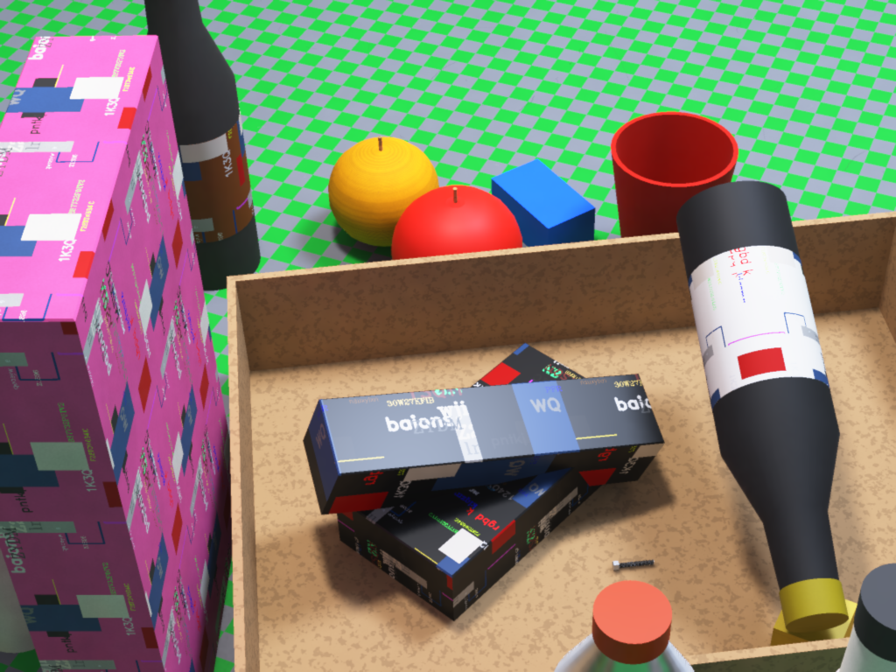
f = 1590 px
Input: What's the camera's distance to the bolt at x=633, y=563? No need to be exact. Answer in a sentence.
Output: The depth is 842 millimeters.
Input: Is the point at x=273, y=585 more than 1000 millimeters from where the picture was taken? (yes/no)
Output: no
Input: Less than 500 millimeters between the lens and the point at x=866, y=168? (yes/no)
Output: no
Input: Guess how far the box at x=477, y=439 is from the lens. No need to be exact. Tell me briefly.
Output: Depth: 820 millimeters.
Input: Can you tell how far the cup at x=669, y=161 is from the camera? No need to be exact. Answer in a sentence.
Output: The cup at x=669, y=161 sits about 1018 millimeters away.
Input: From the camera, how far is the block at x=544, y=206? No need to be exact. Tell me briefly.
Output: About 1029 millimeters.
Input: Estimate the distance from the camera to the point at x=660, y=173. No need to be exact. Answer in a sentence.
Output: It's 1023 millimeters away.
